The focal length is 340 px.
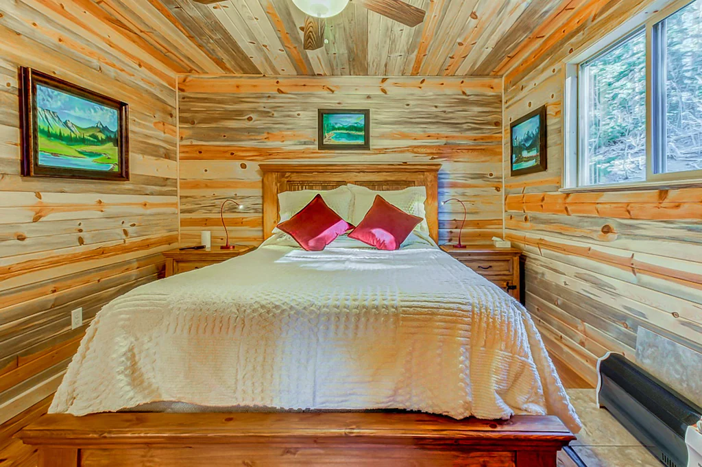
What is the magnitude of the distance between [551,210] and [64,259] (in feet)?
11.4

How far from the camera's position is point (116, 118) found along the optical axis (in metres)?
2.65

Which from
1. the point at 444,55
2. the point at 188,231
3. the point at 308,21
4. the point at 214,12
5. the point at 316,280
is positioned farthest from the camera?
the point at 188,231

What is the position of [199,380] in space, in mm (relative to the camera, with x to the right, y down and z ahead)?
(-546, 532, 1225)

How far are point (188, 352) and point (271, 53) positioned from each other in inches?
105

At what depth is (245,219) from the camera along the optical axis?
11.7 ft

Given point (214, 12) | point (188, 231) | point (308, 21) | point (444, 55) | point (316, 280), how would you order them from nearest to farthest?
point (316, 280)
point (308, 21)
point (214, 12)
point (444, 55)
point (188, 231)

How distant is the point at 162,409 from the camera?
1264 mm

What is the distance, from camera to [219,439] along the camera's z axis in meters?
1.16

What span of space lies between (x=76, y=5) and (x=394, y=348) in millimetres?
2966

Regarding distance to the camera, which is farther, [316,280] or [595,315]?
[595,315]

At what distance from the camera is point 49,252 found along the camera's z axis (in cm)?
209

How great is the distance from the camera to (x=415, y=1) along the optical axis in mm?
2195

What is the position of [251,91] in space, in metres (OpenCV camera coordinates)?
(-1.02, -1.47, 3.50)

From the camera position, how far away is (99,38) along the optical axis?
8.11 feet

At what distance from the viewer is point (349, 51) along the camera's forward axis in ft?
9.57

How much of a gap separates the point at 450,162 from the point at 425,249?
4.83ft

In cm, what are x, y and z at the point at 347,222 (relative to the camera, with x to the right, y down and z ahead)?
(-3, -9, 293)

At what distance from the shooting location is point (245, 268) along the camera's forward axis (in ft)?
5.88

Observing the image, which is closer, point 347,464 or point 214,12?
point 347,464

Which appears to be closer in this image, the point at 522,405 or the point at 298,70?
the point at 522,405

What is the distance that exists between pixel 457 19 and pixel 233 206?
2.61 metres

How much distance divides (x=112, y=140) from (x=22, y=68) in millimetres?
728
